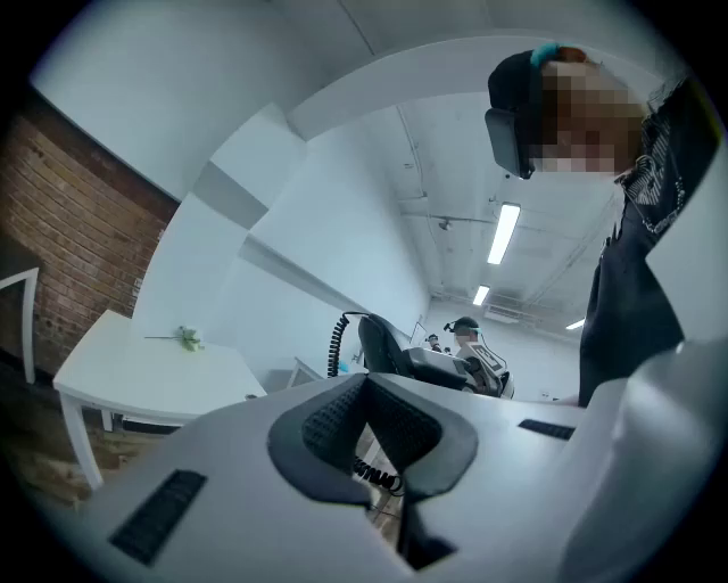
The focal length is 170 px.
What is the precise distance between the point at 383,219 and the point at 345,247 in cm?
65.6

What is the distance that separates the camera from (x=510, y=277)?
8.058ft

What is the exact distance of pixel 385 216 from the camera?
1792 millimetres

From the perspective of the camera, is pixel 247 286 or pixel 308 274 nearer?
pixel 247 286

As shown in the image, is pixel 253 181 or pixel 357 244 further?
pixel 357 244

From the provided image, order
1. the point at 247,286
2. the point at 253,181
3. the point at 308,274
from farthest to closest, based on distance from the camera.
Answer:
1. the point at 308,274
2. the point at 247,286
3. the point at 253,181

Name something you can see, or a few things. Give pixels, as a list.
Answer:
- small green sprig [188, 336]
- white table [149, 370]

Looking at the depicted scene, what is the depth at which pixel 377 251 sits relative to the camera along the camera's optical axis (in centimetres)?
182.7

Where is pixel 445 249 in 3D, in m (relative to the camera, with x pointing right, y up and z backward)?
(1.341, 0.695, -2.635)

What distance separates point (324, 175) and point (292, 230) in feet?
1.565

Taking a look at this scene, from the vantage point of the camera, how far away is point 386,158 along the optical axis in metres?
1.459

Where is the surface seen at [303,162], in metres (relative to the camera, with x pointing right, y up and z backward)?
(-0.330, 0.708, -0.780)

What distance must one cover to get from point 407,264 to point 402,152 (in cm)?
155.0

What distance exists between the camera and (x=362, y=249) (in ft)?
5.356

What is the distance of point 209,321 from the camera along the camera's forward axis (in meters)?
0.775

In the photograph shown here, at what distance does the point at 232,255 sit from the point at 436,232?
2.310 meters

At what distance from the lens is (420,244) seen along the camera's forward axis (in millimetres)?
2544

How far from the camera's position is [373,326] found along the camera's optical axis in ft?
0.733
